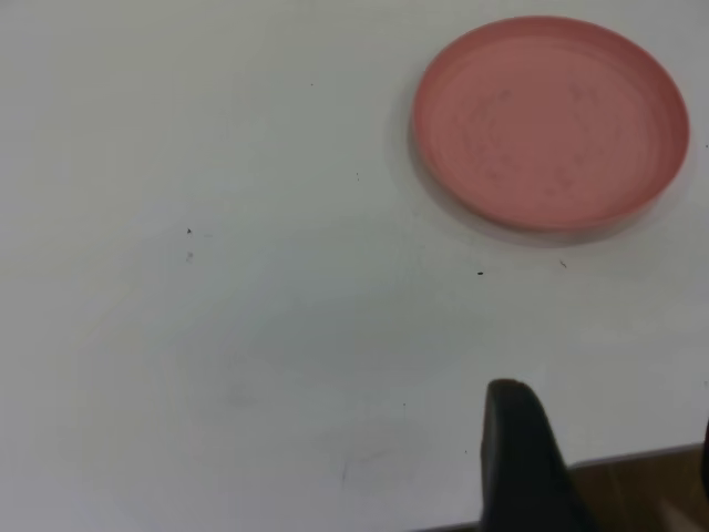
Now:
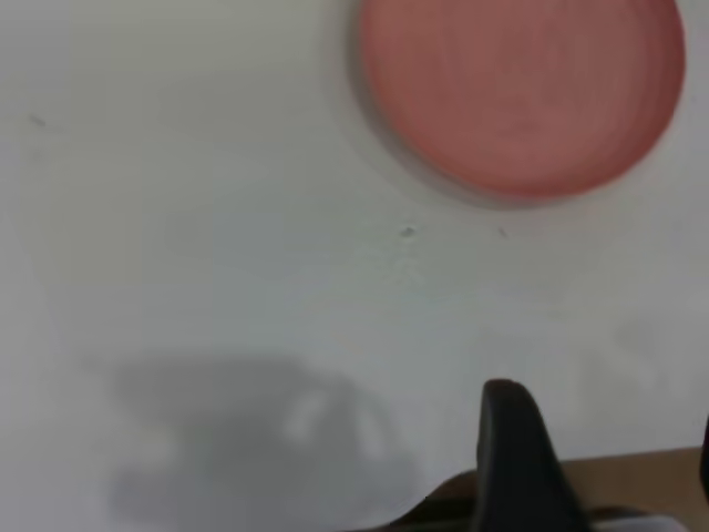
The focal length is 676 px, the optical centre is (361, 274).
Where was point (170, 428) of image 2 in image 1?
[300, 446]
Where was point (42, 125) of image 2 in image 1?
[191, 232]
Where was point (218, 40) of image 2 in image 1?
[314, 158]
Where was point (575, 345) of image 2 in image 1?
[654, 345]
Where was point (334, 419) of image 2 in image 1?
[440, 428]
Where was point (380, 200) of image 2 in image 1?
[454, 249]
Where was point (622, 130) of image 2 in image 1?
[652, 168]
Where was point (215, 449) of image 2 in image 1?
[340, 461]
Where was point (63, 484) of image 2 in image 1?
[216, 500]
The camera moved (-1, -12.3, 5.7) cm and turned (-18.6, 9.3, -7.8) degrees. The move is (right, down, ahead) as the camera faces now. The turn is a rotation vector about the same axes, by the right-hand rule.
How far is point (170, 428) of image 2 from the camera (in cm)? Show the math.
In image 1: (300, 446)
Lens distortion: small
Corrected for the turn = (300, 446) rotated by (18.6, -9.3, 7.8) degrees = (181, 207)
Shift in y = 207 - 428 = -221 px
Pixels from centre = 207 - 274 = -67 px
Depth = (focal length * move down - pixels from centre * move ahead) / shift = (676 * (-12.3) - (-67) * 5.7) / (-221) = (-8314.8 - (-381.9)) / (-221) = -7932.9 / (-221) = 35.9 cm
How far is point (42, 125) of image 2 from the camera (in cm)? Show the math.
In image 1: (191, 232)
Lens distortion: small
Corrected for the turn = (191, 232) rotated by (18.6, -9.3, 7.8) degrees = (72, -46)
Shift in y = -46 - 125 = -171 px
Pixels from centre = -46 - 274 = -320 px
Depth = (focal length * move down - pixels from centre * move ahead) / shift = (676 * (-12.3) - (-320) * 5.7) / (-171) = (-8314.8 - (-1824)) / (-171) = -6490.8 / (-171) = 38.0 cm
